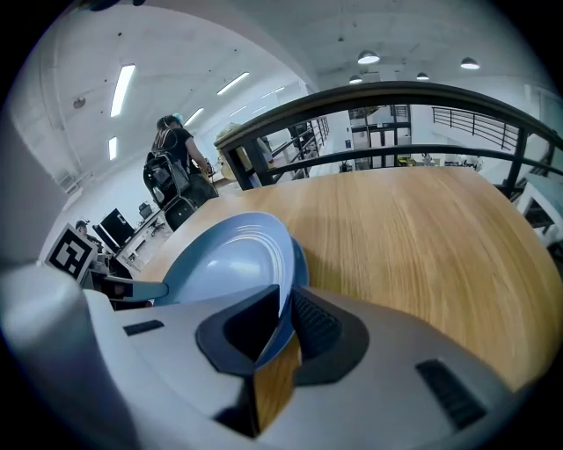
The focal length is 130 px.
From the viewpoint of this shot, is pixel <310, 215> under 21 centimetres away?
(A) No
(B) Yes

A

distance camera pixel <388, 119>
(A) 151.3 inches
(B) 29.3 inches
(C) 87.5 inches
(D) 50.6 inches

A

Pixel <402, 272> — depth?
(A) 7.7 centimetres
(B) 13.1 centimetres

B

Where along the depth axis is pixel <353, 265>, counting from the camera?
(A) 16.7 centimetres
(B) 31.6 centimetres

A

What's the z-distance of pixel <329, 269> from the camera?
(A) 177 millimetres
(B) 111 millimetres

A

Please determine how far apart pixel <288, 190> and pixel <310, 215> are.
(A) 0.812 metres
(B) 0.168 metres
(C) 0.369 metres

B

